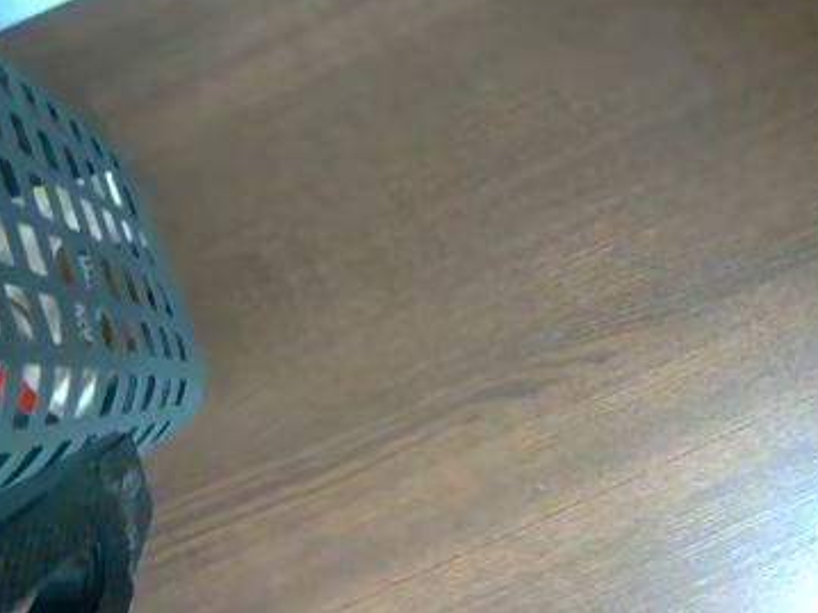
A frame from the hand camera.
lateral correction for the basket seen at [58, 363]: left
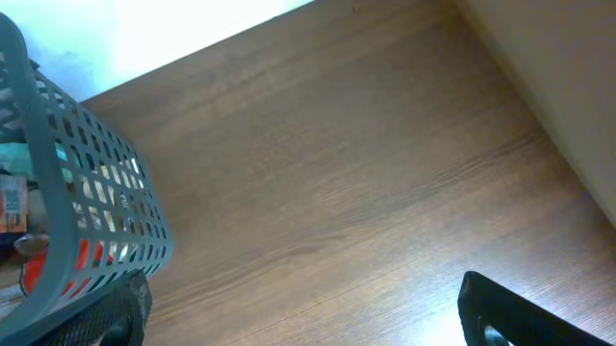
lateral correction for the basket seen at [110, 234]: left
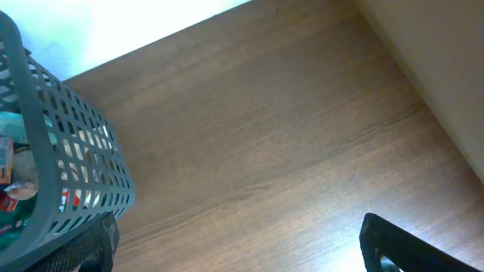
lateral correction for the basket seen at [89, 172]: left
